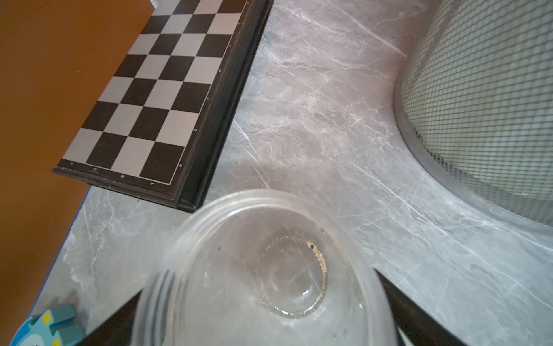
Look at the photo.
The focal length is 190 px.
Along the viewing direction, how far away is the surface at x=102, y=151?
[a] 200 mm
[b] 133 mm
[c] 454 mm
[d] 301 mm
a
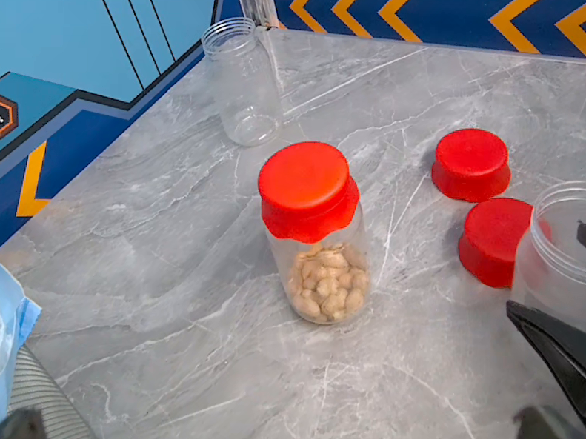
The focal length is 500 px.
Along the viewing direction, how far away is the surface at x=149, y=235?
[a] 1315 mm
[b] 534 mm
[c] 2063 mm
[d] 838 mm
b
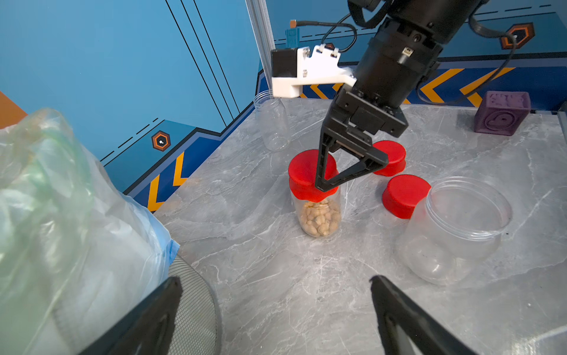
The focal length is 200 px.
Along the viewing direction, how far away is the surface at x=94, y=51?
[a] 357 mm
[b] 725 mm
a
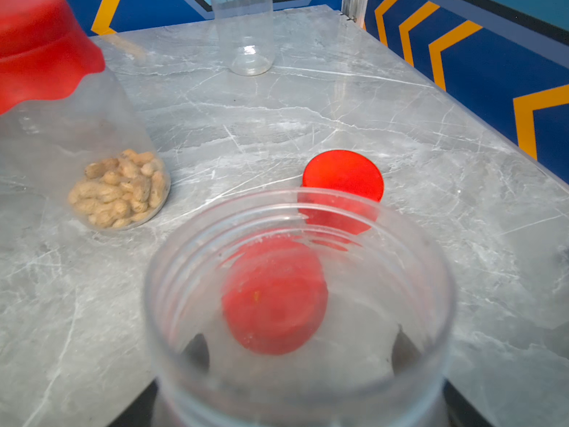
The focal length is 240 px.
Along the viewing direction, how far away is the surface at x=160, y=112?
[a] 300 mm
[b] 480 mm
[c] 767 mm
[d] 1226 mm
a
